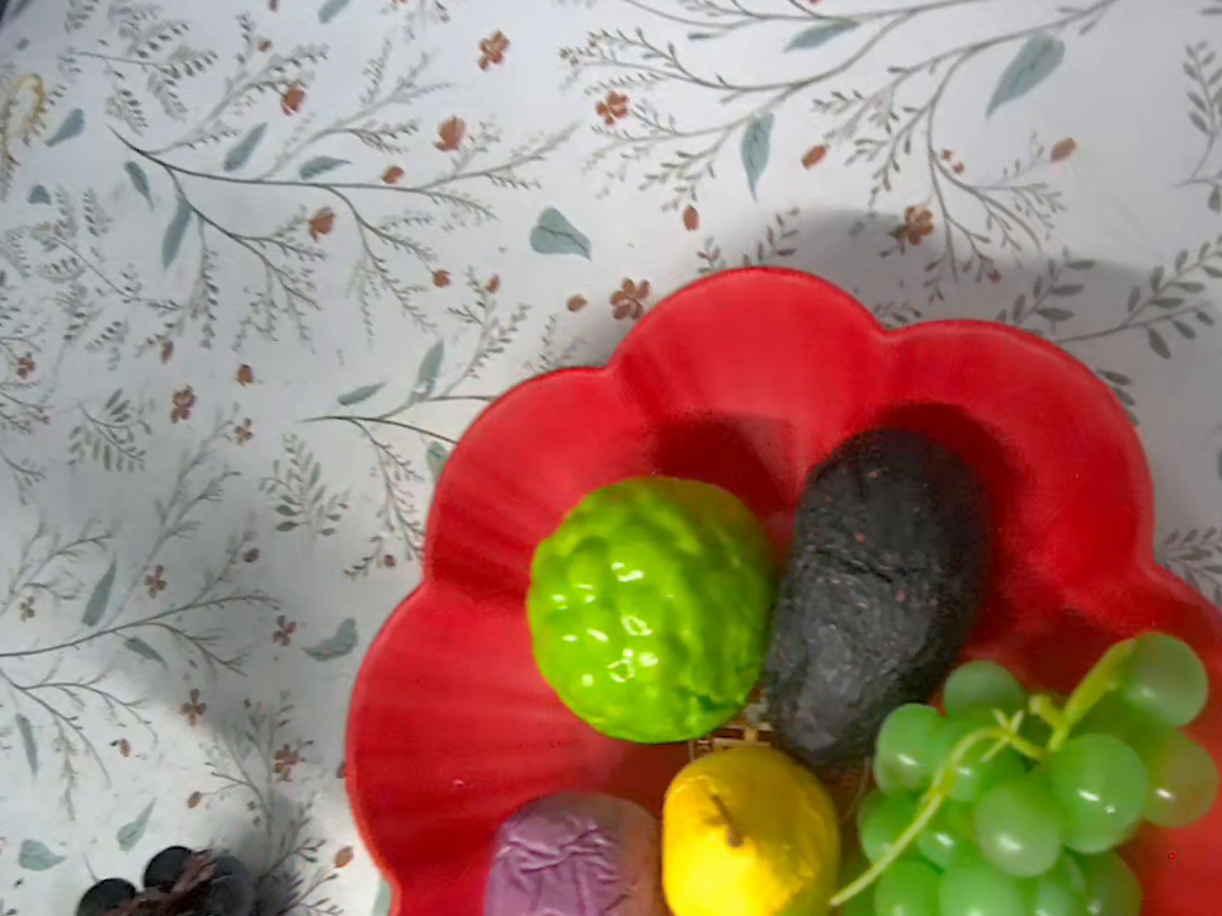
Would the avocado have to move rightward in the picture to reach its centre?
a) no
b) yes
a
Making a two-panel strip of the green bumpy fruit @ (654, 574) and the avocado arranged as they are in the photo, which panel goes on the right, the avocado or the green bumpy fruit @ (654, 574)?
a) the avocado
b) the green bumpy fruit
a
